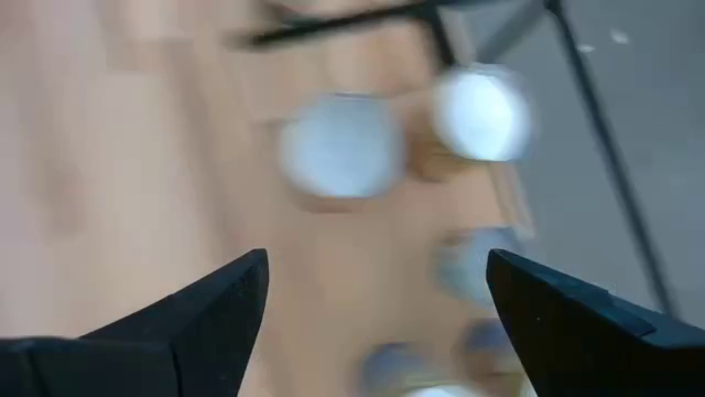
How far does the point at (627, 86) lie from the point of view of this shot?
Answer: 57.8 inches
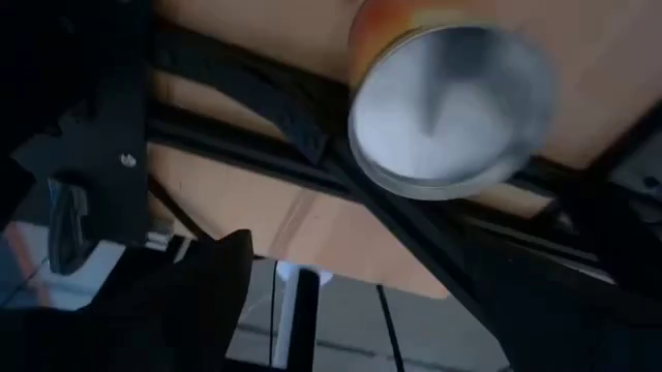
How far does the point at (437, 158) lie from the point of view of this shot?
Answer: 5.7 inches
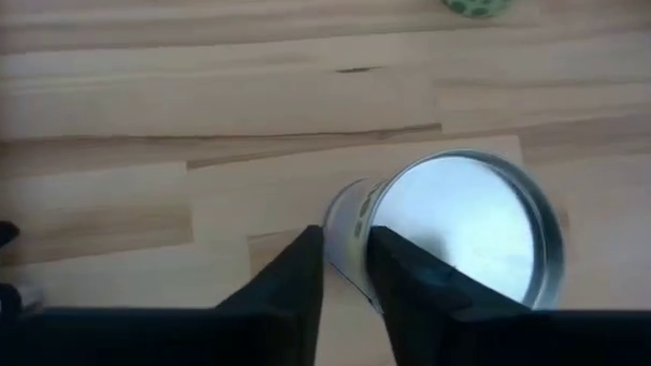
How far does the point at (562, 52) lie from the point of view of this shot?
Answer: 9.2 inches
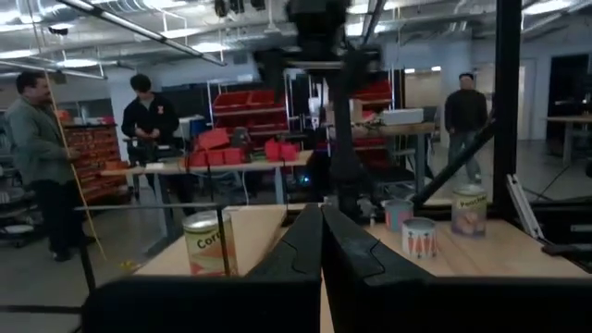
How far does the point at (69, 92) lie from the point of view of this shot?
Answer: 178.0 inches
